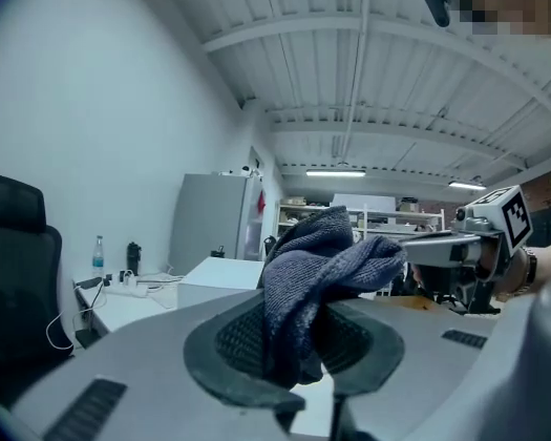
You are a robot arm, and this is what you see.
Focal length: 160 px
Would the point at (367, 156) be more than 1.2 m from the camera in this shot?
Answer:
yes
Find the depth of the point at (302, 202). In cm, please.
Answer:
346.8
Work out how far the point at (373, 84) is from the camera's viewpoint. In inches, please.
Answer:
49.7
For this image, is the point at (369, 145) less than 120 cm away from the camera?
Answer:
no
